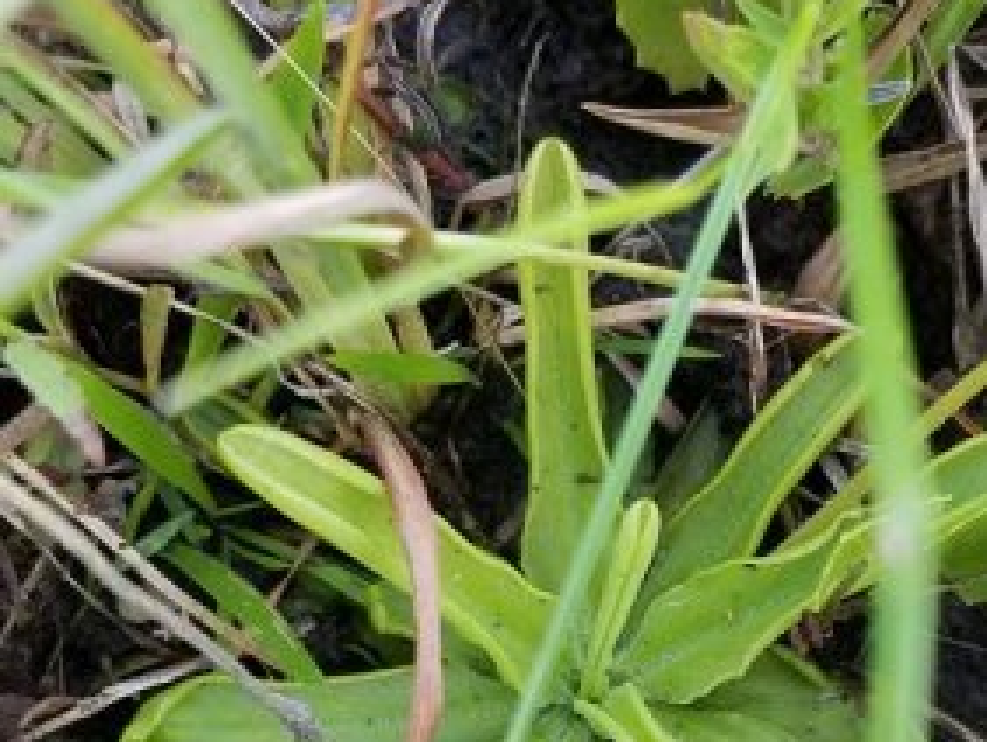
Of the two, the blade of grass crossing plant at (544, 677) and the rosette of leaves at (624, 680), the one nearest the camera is the blade of grass crossing plant.
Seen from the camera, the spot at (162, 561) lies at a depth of 16.6 inches.
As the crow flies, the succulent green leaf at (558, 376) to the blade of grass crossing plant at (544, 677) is 3.4 inches.
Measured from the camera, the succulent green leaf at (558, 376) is 16.1 inches away.
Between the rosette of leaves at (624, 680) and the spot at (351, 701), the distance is 1.4 inches.
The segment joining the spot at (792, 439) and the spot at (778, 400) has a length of 0.2 inches.
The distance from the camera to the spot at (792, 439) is 16.3 inches.
